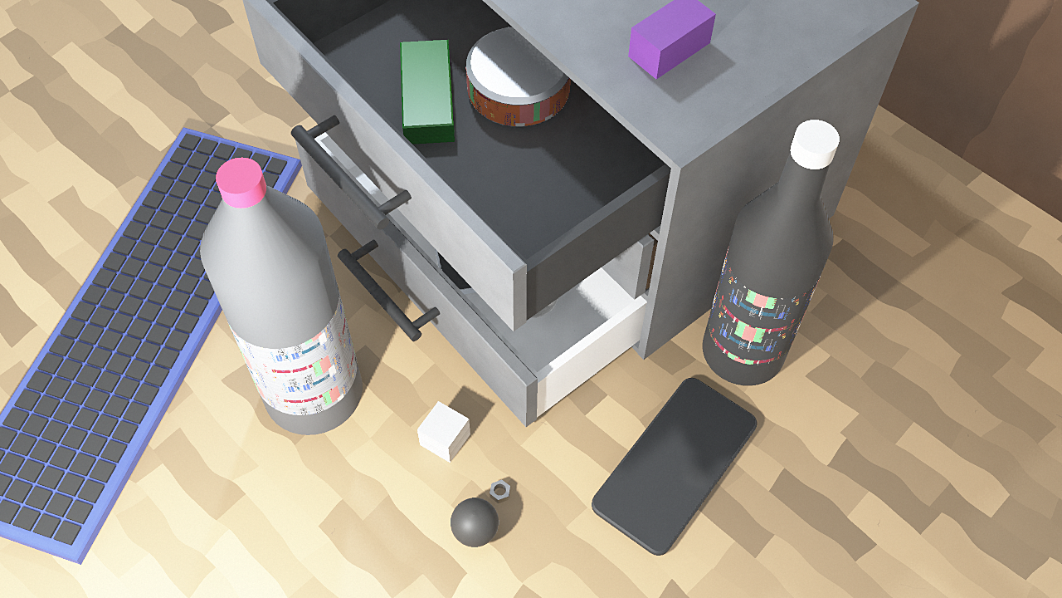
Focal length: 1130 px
> The keyboard at (x=118, y=355) or the bottle at (x=772, y=265): which one is nearer the camera?
bottle
> How far does the bottle at (x=772, y=265) sit from the keyboard at (x=118, y=355), in mm? Digits only.
576
> How far do you reckon the ball at (x=474, y=522) is from point (x=990, y=140), in mm? Digits only.
710
> Estimate depth: point (x=881, y=9). I need it in mm. Digits only.
871
> Can you tell if point (x=281, y=161) is closer to the camera than point (x=661, y=71)? Answer yes or no.
no
> does point (x=1030, y=507) sit further than 540 millimetres away from the lens
Answer yes or no.
yes
> quick q: the ball at (x=474, y=522) under 680 millimetres from the cam? Answer yes or no.
no
